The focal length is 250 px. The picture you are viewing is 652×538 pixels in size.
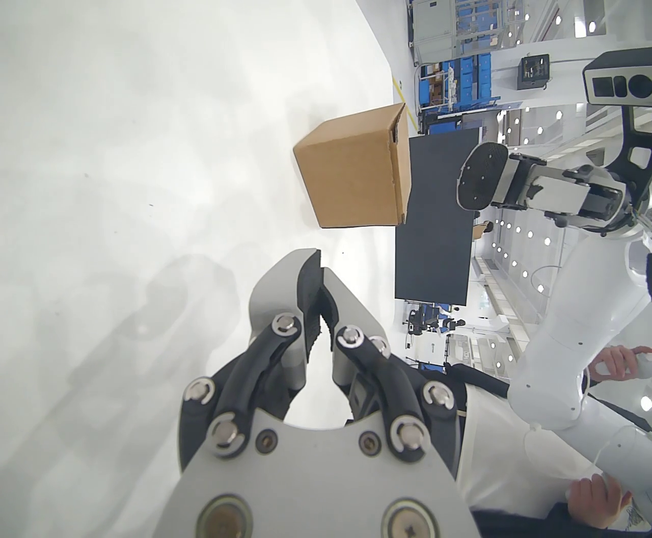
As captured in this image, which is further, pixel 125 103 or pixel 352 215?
pixel 352 215

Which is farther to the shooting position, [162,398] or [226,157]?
[226,157]

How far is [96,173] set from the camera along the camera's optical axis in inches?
3.62

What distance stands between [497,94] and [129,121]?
7392 mm

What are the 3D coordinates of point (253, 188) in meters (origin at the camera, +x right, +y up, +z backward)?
(-0.046, 0.060, -0.172)

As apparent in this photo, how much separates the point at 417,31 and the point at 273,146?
21.200 feet

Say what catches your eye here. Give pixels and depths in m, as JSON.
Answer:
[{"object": "carton", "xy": [353, 177], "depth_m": 0.205}]

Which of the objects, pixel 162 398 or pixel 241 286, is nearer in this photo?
pixel 162 398

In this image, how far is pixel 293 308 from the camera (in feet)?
0.301

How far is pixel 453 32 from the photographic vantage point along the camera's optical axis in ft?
13.622

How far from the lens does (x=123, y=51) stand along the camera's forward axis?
0.312 ft

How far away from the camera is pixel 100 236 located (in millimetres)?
95

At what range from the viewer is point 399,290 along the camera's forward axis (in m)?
1.221

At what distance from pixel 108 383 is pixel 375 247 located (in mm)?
425

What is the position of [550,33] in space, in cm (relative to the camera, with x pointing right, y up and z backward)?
(477.3, 489.4, -420.3)

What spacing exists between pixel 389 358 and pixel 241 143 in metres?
0.158

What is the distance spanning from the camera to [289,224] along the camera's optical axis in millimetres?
212

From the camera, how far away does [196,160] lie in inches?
5.19
